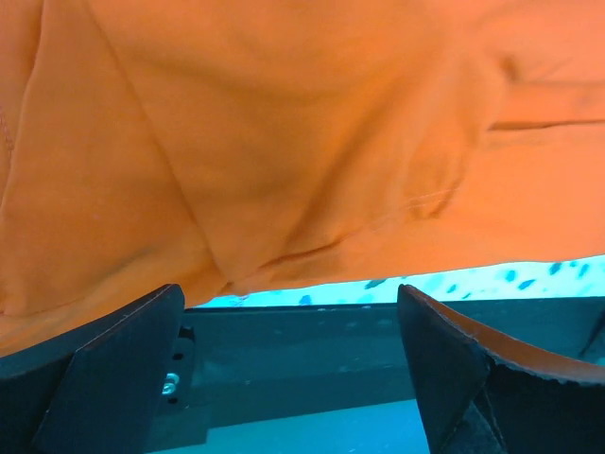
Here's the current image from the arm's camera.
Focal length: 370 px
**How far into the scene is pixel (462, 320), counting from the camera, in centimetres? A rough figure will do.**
10 centimetres, roughly.

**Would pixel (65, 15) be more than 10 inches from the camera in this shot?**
No

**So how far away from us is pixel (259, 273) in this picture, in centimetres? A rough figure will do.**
22 centimetres or so.

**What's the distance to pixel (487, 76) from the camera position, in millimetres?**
197 millimetres.

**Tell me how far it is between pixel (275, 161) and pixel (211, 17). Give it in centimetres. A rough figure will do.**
approx 7 centimetres

